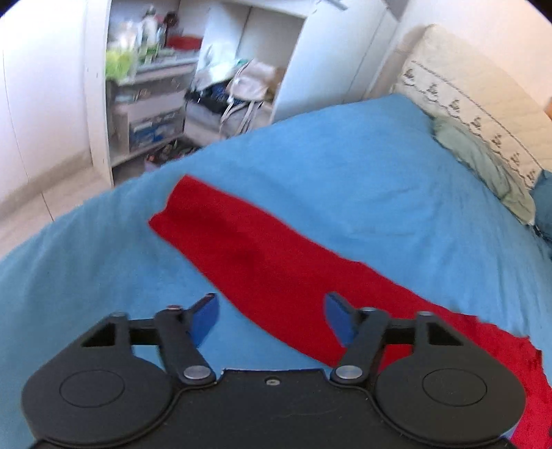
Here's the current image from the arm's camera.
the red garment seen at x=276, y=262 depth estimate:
9.4 inches
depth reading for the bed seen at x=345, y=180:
14.6 inches
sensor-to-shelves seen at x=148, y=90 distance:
23.8 inches
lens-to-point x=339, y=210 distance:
12.8 inches
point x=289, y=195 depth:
12.2 inches
